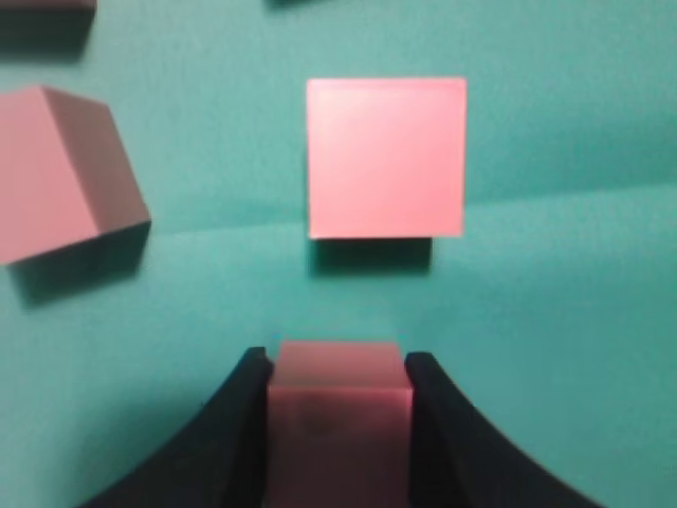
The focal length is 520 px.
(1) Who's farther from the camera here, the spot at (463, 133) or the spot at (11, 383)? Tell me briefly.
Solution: I'd go with the spot at (11, 383).
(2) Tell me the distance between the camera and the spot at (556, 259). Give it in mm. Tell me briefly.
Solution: I'd say 136mm.
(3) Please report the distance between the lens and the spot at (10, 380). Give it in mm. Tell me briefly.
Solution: Somewhere near 137mm.
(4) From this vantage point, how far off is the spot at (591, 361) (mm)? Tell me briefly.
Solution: 139mm.
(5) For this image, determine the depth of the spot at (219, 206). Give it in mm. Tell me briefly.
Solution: The depth is 130mm.
